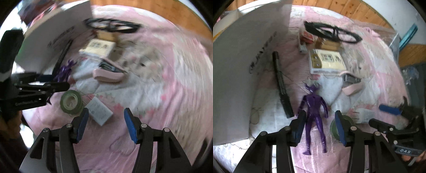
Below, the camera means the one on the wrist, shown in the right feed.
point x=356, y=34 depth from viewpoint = 175 mm
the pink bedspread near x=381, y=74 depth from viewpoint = 272 mm
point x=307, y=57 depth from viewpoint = 188 mm
